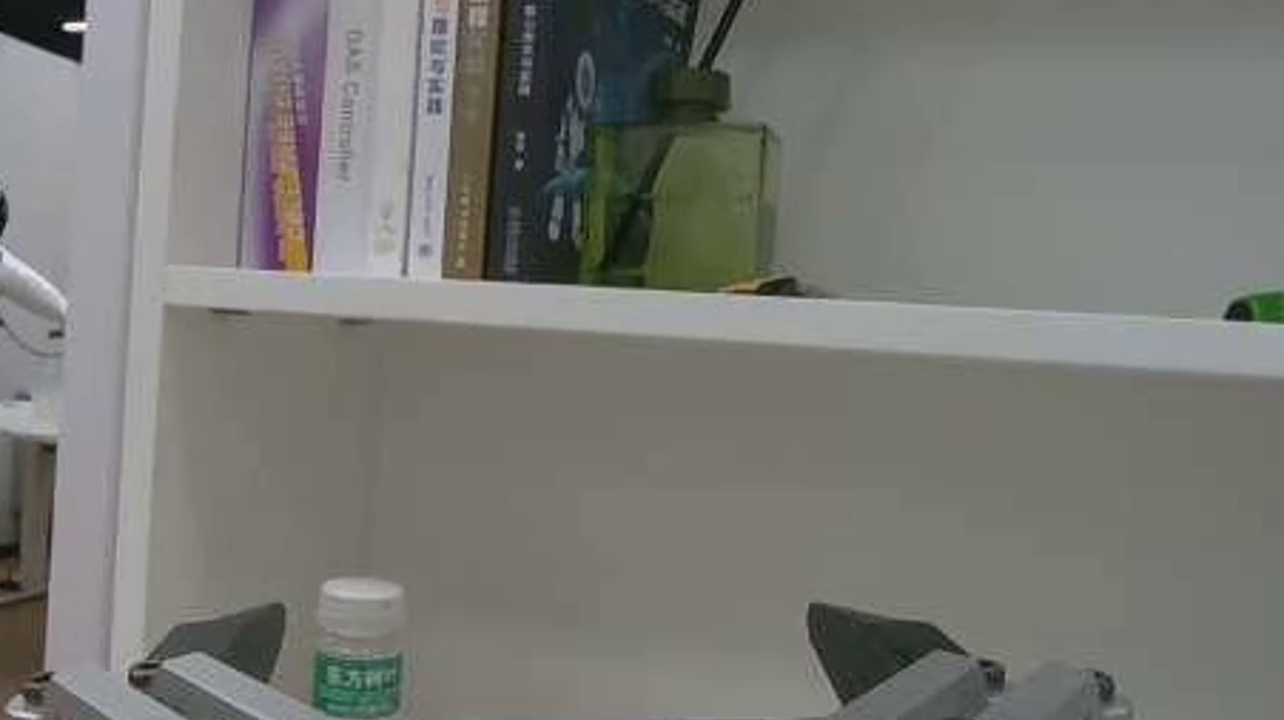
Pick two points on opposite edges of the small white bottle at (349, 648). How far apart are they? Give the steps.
True size ≈ 3.9 cm
Edge pixels: (317, 647), (403, 650)
Apparent size = √((403 - 317)² + (650 - 647)²) = 86 px
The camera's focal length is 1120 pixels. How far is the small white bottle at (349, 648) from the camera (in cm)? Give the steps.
Distance = focal length × true size / apparent size = 1120 × 3.9 / 86 = 50.8 cm
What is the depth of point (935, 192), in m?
0.629
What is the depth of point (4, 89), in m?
4.648
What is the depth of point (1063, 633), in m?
0.605
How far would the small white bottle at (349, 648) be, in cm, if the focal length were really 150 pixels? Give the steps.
Distance = focal length × true size / apparent size = 150 × 3.9 / 86 = 6.8 cm
